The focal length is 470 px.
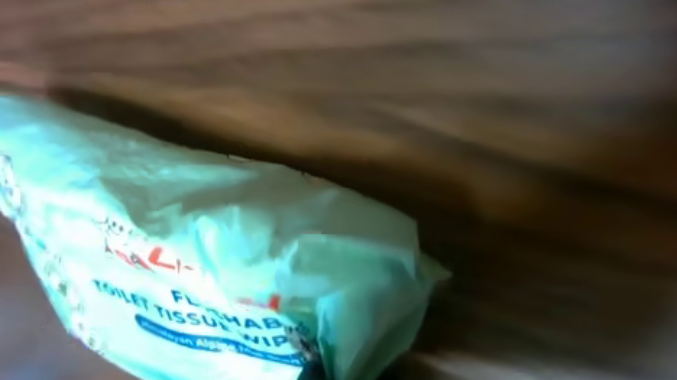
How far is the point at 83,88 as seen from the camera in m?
0.122

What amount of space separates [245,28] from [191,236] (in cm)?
3.8

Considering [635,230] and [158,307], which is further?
[158,307]

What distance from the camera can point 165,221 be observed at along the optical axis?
86 mm

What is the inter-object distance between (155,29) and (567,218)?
0.085 metres

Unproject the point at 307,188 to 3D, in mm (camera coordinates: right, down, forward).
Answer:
(-5, 0, 84)

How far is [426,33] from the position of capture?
0.066 metres

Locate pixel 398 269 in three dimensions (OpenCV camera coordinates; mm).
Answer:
(10, 13, 74)

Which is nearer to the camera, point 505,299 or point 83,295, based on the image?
point 505,299

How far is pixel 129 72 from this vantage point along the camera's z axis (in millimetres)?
109

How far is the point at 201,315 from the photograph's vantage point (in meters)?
0.091

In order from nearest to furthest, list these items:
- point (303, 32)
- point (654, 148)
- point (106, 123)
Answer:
point (654, 148) < point (303, 32) < point (106, 123)

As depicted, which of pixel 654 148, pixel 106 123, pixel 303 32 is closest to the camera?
pixel 654 148

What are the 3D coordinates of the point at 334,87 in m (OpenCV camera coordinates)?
(0.000, -0.017, 0.079)

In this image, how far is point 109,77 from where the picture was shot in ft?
0.372

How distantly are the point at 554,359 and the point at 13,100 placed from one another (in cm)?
12.7

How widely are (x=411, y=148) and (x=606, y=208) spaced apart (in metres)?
0.030

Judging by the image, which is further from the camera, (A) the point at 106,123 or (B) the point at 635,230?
(A) the point at 106,123

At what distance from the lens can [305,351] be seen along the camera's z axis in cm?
8.3

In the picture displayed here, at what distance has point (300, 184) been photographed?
3.36 inches

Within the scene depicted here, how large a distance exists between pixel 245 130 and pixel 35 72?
0.246 feet

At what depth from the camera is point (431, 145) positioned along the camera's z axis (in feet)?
0.240

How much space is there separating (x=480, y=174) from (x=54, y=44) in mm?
109
